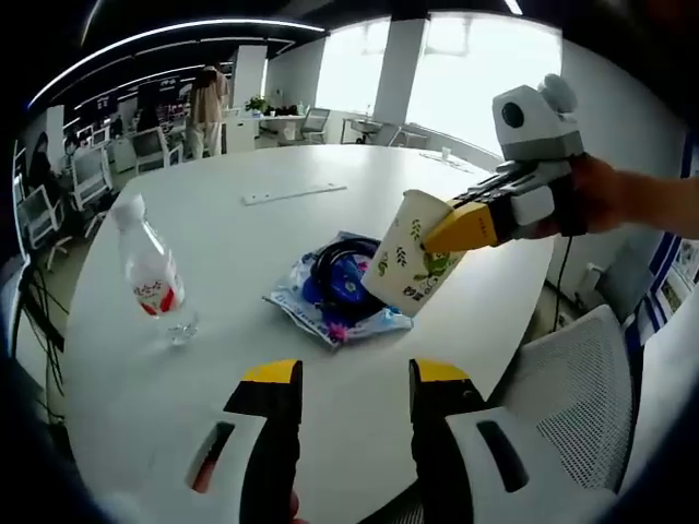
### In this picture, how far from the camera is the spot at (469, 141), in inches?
82.2 inches or so.

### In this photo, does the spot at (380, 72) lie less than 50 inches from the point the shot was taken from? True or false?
False.

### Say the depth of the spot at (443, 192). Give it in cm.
I'd say 77.7 centimetres.

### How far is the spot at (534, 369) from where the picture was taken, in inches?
The spot at (534, 369) sits about 8.4 inches away.

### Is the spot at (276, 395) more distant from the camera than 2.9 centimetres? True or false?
True.

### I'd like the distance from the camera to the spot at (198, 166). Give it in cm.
It's roughly 68.8 centimetres from the lens.

